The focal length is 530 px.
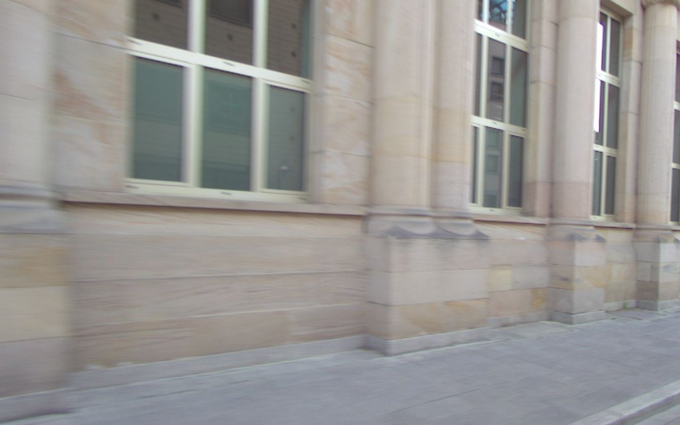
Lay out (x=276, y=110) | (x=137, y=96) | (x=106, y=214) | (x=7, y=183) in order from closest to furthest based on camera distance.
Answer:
(x=7, y=183) < (x=106, y=214) < (x=137, y=96) < (x=276, y=110)

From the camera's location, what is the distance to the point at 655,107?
938cm

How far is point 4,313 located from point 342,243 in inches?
121

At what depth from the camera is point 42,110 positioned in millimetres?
4036

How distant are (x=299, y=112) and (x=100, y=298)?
270cm

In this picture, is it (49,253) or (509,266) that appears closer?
(49,253)

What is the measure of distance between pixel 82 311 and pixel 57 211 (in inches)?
30.8

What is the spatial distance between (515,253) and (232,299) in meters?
4.24

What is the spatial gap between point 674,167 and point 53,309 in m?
10.2

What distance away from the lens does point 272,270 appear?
524cm

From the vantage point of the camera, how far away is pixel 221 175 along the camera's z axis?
5440mm

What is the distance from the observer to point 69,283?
4297 mm

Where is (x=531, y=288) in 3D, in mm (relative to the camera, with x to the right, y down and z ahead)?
(2837, 1078, 7518)

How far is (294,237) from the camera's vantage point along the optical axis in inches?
216

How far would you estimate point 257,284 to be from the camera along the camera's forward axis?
514 centimetres

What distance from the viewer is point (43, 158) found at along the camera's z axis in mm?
4097

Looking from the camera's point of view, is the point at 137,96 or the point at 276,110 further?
the point at 276,110

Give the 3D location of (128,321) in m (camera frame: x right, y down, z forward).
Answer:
(-1.73, 0.87, 4.49)

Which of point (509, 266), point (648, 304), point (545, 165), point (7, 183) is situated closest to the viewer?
point (7, 183)

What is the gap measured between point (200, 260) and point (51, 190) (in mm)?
1263

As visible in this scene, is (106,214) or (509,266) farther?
(509,266)

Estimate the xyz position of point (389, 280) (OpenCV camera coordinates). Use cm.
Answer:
(54, 70, 558)

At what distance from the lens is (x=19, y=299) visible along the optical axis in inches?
148
